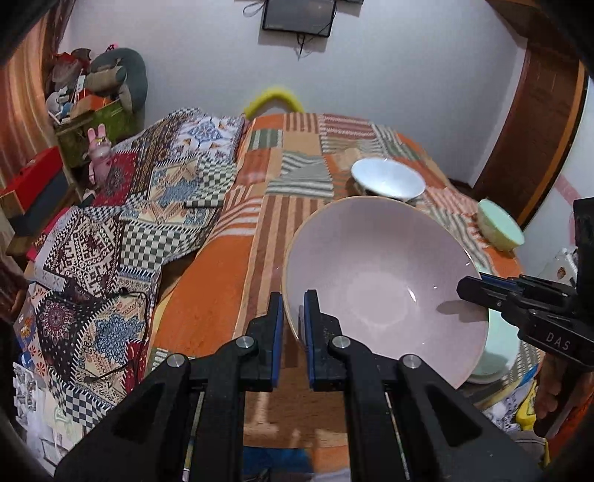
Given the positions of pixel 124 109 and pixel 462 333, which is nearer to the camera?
pixel 462 333

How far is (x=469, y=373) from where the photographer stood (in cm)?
9.7

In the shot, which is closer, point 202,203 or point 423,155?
point 202,203

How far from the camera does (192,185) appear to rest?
0.53 meters

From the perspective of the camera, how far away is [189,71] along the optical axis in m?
1.02

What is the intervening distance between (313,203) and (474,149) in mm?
2350

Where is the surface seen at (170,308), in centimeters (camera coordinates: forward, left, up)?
(23.9, 15.4, -8.3)

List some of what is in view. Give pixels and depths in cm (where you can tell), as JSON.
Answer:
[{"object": "wooden door", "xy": [535, 122]}, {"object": "large pink bowl", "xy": [386, 289], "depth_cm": 17.9}]

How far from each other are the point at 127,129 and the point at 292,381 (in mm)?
1570

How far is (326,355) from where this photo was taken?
7.4 cm

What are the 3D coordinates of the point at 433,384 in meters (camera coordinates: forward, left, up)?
(0.052, -0.043, -0.045)

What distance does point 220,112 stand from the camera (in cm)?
127.6

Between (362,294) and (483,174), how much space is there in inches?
101.57

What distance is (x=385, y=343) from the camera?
15.2cm

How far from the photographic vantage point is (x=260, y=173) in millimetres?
533

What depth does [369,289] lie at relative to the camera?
17.6cm

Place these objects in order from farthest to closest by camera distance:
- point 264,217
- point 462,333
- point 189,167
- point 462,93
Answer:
point 462,93, point 189,167, point 264,217, point 462,333

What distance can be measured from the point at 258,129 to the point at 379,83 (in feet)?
3.77
